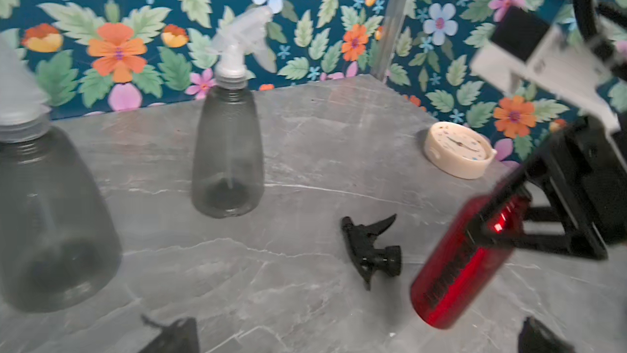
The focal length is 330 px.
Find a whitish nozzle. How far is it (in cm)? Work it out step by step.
Location: (238, 40)
Endpoints: (213, 43), (265, 43)
Size in the image = 265 − 213 = 52 px
True size ≈ 5.2 cm
Distance from the camera = focal length × true size / size in the image = 330 × 5.2 / 52 = 33.0 cm
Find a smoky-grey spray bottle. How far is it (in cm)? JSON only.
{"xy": [52, 242], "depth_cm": 26.4}
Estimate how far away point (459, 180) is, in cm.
59.6
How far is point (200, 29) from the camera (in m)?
0.55
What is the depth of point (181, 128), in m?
0.50
